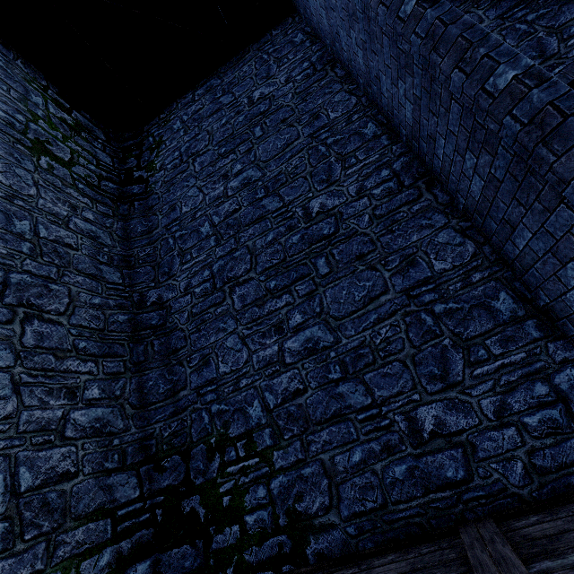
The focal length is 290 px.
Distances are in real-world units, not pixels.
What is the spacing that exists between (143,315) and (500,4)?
8129 mm

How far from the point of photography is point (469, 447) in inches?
121

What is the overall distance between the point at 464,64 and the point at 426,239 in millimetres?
1953

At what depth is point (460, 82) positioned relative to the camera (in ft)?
8.72

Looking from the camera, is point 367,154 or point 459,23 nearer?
point 459,23

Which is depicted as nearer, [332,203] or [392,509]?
[392,509]

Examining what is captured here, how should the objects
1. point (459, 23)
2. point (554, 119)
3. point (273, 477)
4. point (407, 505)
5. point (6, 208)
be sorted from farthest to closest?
point (6, 208), point (273, 477), point (407, 505), point (459, 23), point (554, 119)

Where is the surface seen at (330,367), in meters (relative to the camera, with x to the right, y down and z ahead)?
(0.59, 1.09, 3.91)

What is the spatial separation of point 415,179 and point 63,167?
6545 mm

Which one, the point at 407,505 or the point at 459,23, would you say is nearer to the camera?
the point at 459,23

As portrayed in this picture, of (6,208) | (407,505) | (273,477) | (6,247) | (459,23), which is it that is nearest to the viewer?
(459,23)

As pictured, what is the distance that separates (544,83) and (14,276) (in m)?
6.08

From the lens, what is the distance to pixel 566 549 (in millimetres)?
2064

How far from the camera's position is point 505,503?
2846mm

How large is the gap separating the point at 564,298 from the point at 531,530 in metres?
2.08

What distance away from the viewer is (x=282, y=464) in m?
3.74

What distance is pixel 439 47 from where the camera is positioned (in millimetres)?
2795

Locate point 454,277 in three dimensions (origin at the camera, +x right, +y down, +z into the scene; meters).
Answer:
(2.15, -0.12, 3.68)

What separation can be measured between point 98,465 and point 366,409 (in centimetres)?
355

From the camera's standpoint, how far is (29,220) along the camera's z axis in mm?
4477

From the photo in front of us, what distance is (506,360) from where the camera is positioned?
126 inches

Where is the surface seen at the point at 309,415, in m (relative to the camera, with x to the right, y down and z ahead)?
(0.30, 1.71, 3.80)

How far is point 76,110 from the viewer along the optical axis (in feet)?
22.8
